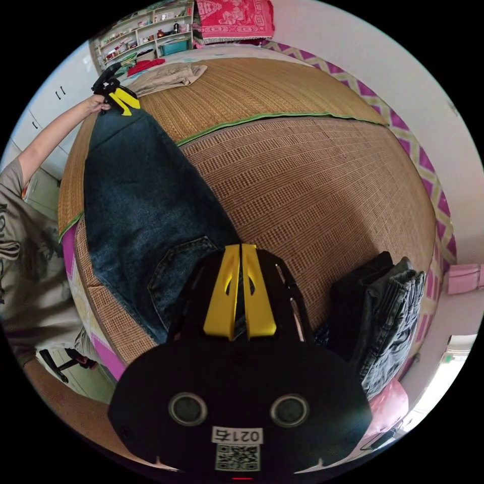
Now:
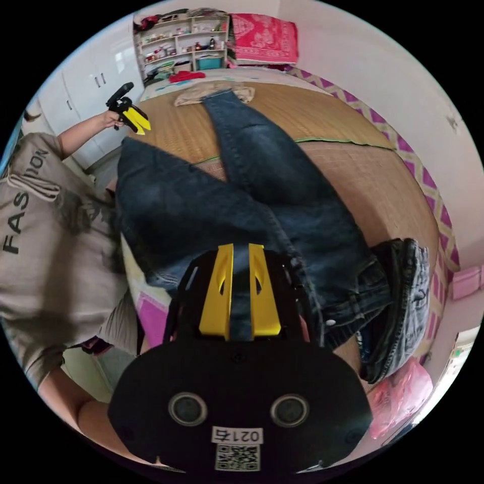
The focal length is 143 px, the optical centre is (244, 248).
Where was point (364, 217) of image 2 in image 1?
[340, 226]
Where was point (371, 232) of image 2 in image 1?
[349, 246]
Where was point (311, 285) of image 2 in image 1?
hidden
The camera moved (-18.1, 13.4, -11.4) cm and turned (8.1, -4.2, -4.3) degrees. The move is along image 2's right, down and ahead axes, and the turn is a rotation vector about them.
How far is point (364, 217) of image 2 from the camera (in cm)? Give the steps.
In image 1: (340, 226)
Lens distortion: too large to triangulate
Depth by eye: about 46.0 cm
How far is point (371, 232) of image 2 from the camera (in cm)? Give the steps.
In image 1: (349, 246)
Lens distortion: too large to triangulate
Depth by eye: about 44.6 cm
